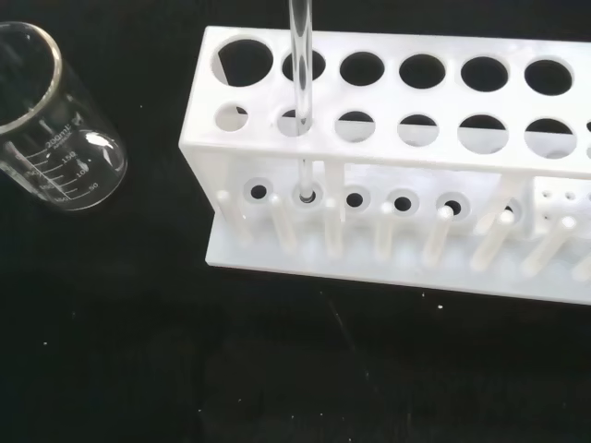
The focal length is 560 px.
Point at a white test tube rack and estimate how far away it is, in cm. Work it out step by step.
Pixel: (401, 223)
Edges: (382, 282), (394, 35)
Span in pixels = √((394 - 382)² + (282 - 35)²) = 247 px
Physical span ≈ 13.1 cm
Distance from the camera = focal length × physical span / span in pixels = 560 × 13.1 / 247 = 29.7 cm
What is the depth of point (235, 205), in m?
0.29
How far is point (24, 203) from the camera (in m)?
0.36
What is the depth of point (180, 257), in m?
0.34
